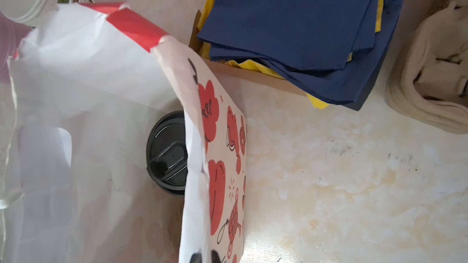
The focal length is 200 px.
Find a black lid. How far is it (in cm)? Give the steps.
Pixel: (165, 143)
Endpoints: (167, 114), (167, 191)
Apparent span = 191 - 114 = 77 px
Actual span ≈ 7.7 cm
Depth = focal length × actual span / apparent span = 200 × 7.7 / 77 = 20.0 cm
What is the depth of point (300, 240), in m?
0.30
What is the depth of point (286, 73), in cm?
24.4
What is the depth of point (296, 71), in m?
0.26
